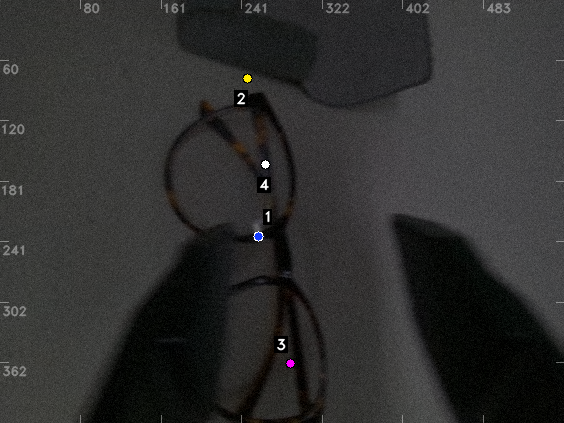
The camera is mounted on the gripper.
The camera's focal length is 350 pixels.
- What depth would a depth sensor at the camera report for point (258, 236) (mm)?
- Roughly 137 millimeters.
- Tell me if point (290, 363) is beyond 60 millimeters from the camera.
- Yes.
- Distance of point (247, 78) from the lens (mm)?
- Roughly 158 millimeters.
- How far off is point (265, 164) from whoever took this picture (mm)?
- Roughly 150 millimeters.
